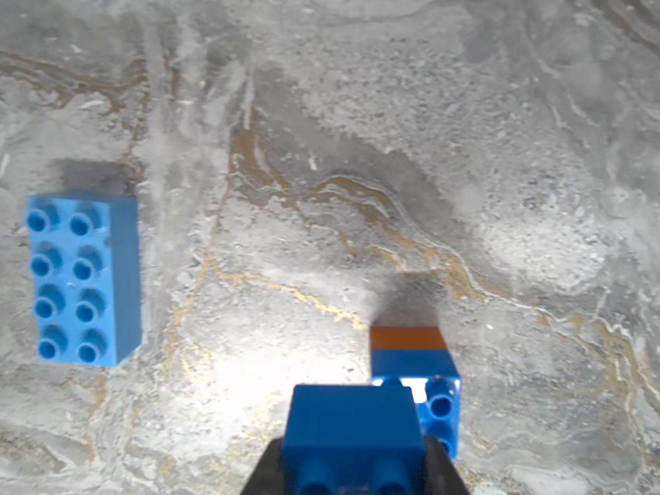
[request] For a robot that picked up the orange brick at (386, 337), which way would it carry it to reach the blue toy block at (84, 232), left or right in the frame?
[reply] left
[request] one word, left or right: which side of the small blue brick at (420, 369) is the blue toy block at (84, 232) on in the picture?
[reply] left
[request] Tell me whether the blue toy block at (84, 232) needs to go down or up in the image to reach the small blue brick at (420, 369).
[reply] down
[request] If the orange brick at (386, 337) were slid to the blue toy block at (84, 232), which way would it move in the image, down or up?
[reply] up
